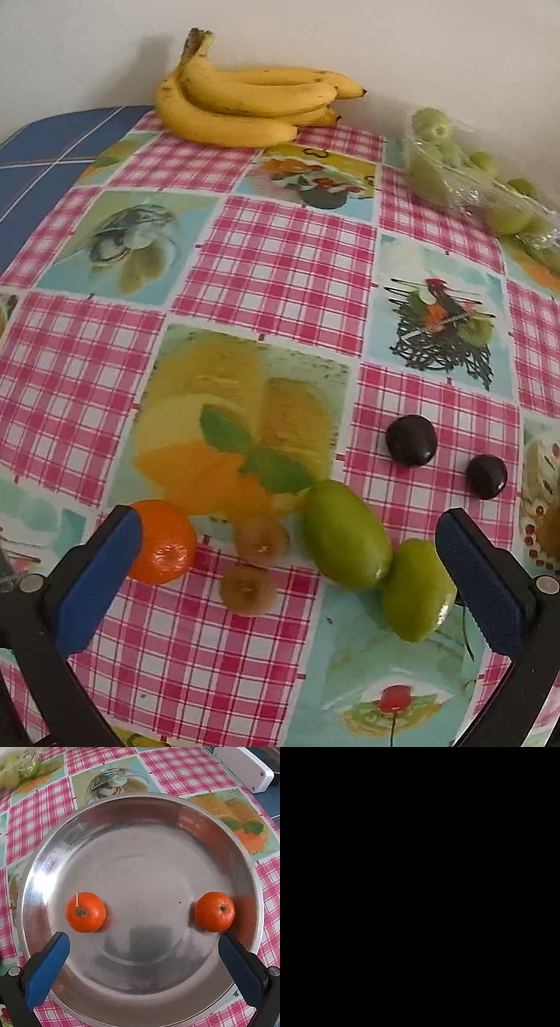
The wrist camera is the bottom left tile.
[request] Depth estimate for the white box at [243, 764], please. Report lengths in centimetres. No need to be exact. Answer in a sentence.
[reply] The white box at [243, 764] appears at a camera distance of 19 centimetres.
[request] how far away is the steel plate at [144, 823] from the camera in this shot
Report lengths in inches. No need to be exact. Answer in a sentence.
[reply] The distance from the camera to the steel plate at [144, 823] is 7 inches.
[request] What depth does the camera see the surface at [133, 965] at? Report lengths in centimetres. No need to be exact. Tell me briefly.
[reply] The surface at [133, 965] sits 15 centimetres from the camera.
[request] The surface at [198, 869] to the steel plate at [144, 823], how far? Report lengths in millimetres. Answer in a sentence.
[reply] The direct distance between the surface at [198, 869] and the steel plate at [144, 823] works out to 77 millimetres.
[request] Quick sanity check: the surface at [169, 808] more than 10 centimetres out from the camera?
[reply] Yep.
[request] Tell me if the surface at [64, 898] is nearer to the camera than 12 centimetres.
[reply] Nope.
